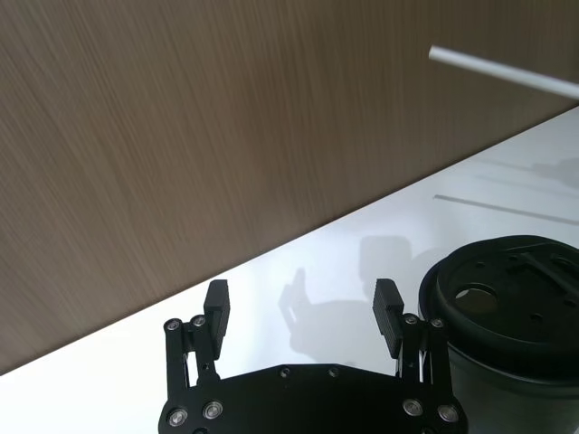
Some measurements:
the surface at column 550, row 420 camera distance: 14.6 cm
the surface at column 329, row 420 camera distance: 10.4 cm
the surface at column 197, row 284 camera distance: 40.1 cm
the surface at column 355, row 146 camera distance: 42.7 cm
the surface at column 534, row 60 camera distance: 51.0 cm
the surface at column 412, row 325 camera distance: 14.9 cm
